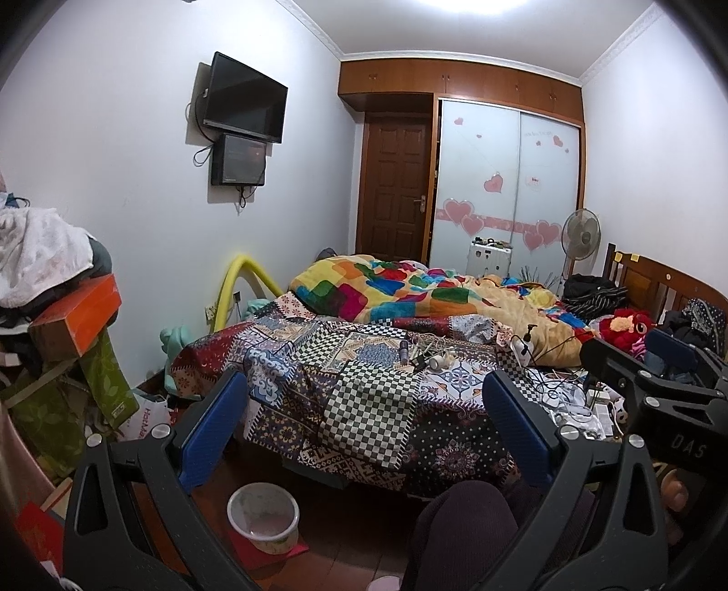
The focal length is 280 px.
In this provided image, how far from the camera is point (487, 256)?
2.123m

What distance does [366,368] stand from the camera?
70.0cm

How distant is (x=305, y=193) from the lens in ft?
7.445

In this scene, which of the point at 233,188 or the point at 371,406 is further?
the point at 233,188

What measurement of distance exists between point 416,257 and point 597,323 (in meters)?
2.344

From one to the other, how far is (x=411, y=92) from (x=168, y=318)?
8.982 feet

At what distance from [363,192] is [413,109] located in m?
1.200

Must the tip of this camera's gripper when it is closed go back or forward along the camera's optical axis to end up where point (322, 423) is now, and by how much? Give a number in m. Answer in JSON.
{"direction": "forward", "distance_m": 0.448}

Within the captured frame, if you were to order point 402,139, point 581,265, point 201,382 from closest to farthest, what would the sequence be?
point 201,382 < point 581,265 < point 402,139

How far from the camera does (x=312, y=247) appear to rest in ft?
8.473

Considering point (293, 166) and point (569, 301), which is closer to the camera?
point (569, 301)

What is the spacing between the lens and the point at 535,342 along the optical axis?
0.842 m

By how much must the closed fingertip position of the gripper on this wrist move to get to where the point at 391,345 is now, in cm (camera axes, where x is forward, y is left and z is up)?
(69.2, -8.1, -12.2)

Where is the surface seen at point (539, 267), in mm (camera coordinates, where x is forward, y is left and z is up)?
(2328, -1705, 250)

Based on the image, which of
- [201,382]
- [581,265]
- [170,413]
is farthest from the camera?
[581,265]

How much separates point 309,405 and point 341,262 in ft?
2.767

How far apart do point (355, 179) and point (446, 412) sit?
315.5 centimetres

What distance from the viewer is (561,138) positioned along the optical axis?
1.903 m

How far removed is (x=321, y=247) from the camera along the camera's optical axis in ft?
9.119

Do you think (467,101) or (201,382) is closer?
(201,382)

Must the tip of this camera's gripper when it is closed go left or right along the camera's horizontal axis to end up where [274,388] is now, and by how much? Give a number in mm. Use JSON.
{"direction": "left", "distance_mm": 214}

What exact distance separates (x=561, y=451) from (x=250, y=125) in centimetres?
175.4

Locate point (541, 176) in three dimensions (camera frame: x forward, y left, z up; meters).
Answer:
(2.093, -1.687, 1.113)

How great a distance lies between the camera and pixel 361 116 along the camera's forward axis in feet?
9.700

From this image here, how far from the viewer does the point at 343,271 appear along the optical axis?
50.07 inches

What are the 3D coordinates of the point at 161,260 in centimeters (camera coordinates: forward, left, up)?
(105.8, 95.4, 15.3)

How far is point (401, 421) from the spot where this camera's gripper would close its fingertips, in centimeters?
52.7
